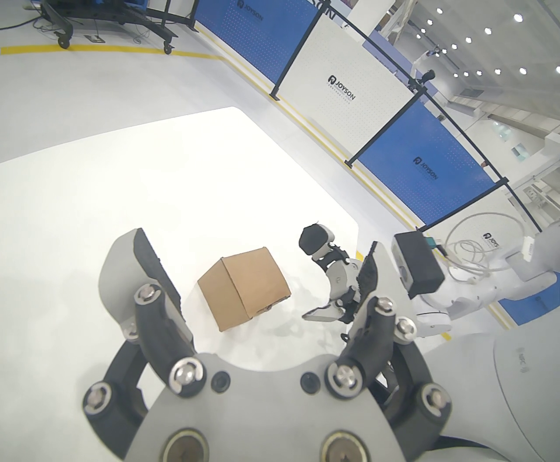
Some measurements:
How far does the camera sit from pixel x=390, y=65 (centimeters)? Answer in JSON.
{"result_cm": 239.4}
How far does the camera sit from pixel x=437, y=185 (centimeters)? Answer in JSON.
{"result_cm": 261.0}
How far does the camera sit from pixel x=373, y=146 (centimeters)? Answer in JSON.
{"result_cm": 270.4}
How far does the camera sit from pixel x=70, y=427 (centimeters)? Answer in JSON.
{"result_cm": 16.3}
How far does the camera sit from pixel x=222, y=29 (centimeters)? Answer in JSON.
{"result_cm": 268.0}
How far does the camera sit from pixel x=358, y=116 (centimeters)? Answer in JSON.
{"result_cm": 259.0}
